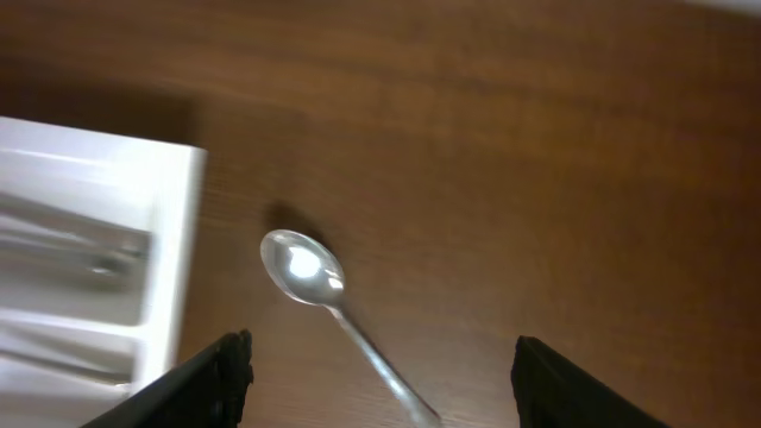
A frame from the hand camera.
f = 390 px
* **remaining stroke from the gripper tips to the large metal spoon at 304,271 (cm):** 17
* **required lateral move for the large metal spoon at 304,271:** left
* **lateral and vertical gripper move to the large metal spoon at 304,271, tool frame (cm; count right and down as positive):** -5, 9
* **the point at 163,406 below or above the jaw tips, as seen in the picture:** below
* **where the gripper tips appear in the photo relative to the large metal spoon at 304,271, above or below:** below
